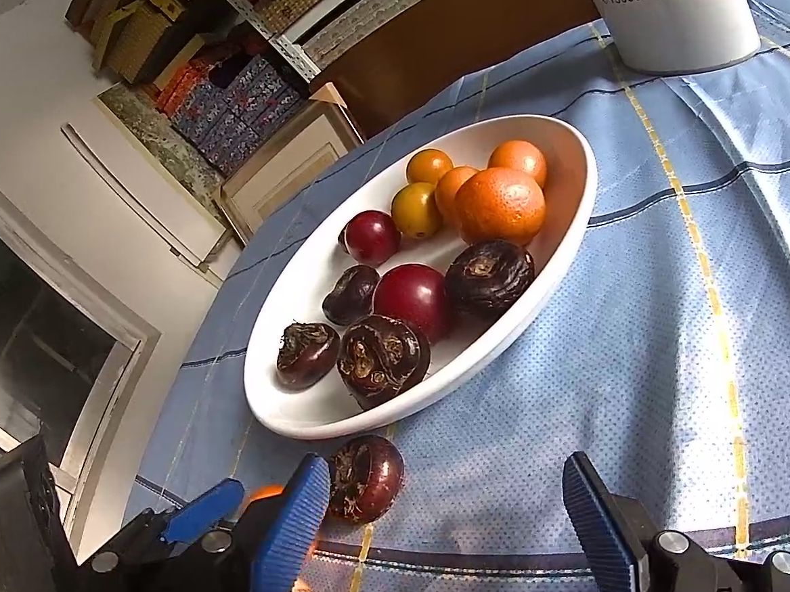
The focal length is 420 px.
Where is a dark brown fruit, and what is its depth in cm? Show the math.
Position in the image: (491, 274)
Edge pixels: (458, 311), (516, 245)
Span in the image = sqrt((516 - 458)^2 + (311 - 245)^2) = 88 px
True span ≈ 3.9 cm
Depth = focal length * true span / span in the image = 420 * 3.9 / 88 = 18.6 cm
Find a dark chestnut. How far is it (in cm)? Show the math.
Position in the image: (311, 347)
Edge pixels: (308, 324), (308, 388)
Span in the image = 388 - 324 = 64 px
True span ≈ 3.8 cm
Depth = focal length * true span / span in the image = 420 * 3.8 / 64 = 24.9 cm
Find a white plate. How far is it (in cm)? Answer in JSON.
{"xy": [322, 411], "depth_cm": 22.1}
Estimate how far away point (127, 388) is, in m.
1.042
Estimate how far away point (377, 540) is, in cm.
17.3
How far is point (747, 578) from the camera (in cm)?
6.3
